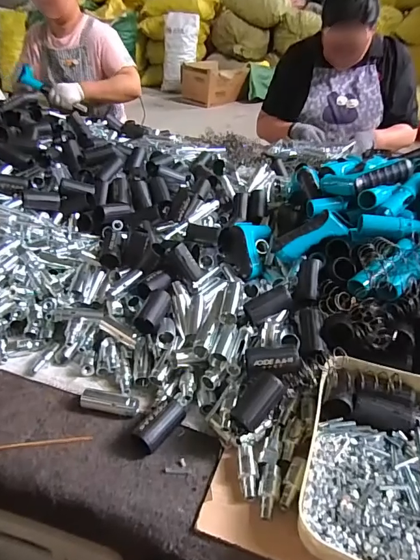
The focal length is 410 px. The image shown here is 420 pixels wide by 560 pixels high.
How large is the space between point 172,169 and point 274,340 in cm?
46.8

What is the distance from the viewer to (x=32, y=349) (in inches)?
23.64

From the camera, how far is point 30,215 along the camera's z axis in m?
0.74

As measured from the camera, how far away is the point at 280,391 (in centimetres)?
44.4

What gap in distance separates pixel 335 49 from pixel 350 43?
0.159 ft

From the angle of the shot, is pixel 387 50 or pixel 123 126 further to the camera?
pixel 387 50

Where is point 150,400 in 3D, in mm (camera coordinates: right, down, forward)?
(-77, 154, 529)

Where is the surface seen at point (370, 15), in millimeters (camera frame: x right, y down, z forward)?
(498, -823, 1270)

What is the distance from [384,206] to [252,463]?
0.42 meters

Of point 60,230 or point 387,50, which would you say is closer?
point 60,230

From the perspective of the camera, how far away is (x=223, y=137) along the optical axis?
121.6 centimetres

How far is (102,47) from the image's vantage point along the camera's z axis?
1619 millimetres

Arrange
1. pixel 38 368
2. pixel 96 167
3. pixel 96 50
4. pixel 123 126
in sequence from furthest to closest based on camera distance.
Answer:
pixel 96 50
pixel 123 126
pixel 96 167
pixel 38 368

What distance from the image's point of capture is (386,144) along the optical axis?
4.845 ft

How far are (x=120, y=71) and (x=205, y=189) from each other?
1076 mm

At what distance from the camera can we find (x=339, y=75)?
1.47 metres

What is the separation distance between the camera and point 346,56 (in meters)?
1.36

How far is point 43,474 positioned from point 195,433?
0.17 m

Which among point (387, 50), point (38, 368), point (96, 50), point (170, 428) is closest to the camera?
point (170, 428)

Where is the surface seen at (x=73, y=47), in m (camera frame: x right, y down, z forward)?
(-0.547, -0.936, 1.649)

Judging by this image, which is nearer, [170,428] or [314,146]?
[170,428]

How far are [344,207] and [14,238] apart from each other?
0.55 meters

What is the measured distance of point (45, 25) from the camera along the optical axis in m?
1.73
